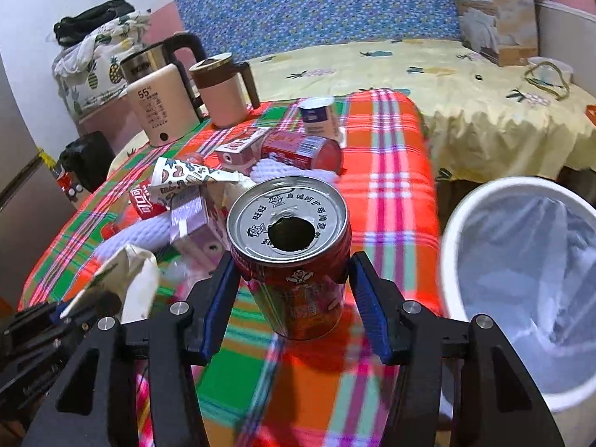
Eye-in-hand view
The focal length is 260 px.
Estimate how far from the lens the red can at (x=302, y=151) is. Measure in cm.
26.0 cm
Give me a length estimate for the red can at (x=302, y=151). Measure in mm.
92 mm
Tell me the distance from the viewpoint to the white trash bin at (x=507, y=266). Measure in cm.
23.0 cm
